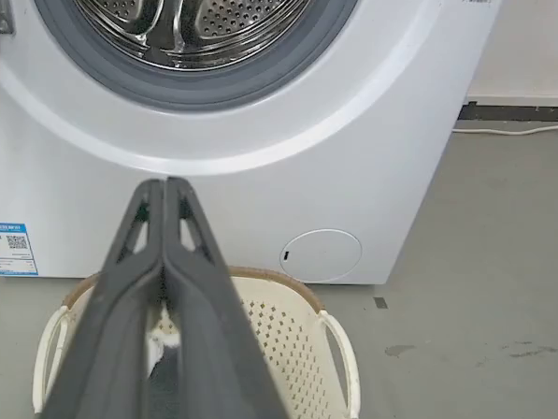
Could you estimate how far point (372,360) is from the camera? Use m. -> I'd say 0.686 m.
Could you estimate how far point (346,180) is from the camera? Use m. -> I'd say 0.597 m.
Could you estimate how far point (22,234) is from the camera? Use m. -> I'd say 0.580 m.
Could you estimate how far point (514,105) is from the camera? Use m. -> I'd say 1.217 m.
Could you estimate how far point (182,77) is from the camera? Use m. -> I'd say 0.512 m.
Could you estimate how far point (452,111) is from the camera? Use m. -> I'd say 0.549 m.
